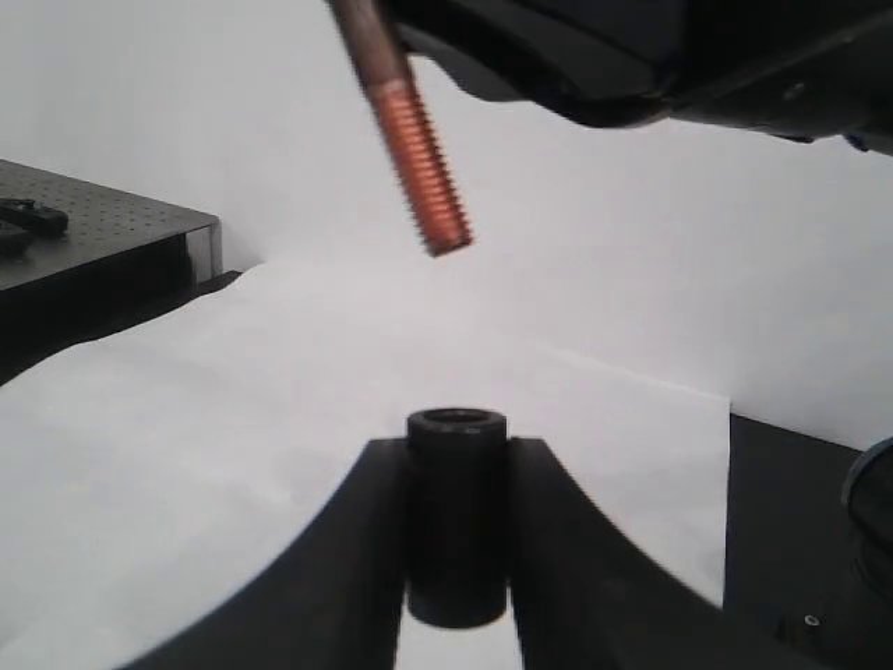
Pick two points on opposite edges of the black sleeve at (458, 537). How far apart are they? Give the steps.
Actual size ≈ 3.4 cm
Endpoints: (457, 408), (460, 628)
Size in pixels = √((460 − 457)² + (628 − 408)²) = 220 px
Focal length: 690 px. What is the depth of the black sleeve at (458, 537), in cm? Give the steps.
Depth = focal length × actual size / size in pixels = 690 × 3.4 / 220 = 10.7 cm
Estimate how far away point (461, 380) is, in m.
0.68
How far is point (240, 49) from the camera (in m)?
0.77
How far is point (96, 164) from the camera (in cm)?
91.2
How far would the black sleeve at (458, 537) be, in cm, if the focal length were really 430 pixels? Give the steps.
Depth = focal length × actual size / size in pixels = 430 × 3.4 / 220 = 6.6 cm
